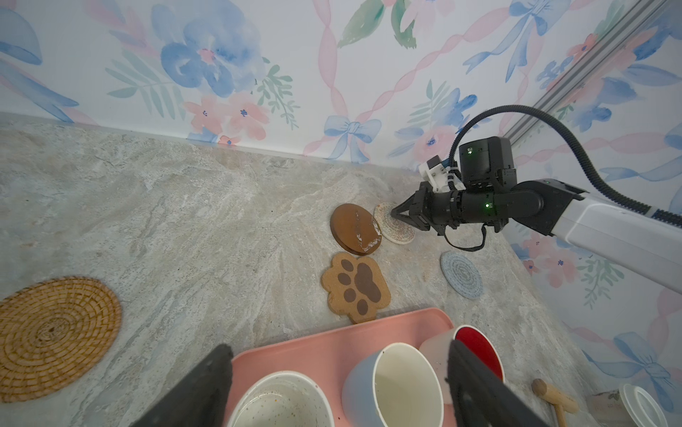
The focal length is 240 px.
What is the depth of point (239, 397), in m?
0.259
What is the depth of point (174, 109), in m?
0.413
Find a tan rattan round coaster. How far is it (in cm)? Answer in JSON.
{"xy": [60, 319], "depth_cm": 24.1}
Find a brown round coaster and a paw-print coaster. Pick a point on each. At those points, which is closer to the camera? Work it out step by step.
Brown round coaster: pixel (356, 232), depth ≈ 45.2 cm
Paw-print coaster: pixel (353, 282), depth ≈ 39.3 cm
Compare the depths: 39.3 < 45.2
Closer to the camera: paw-print coaster
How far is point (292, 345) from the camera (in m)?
0.305
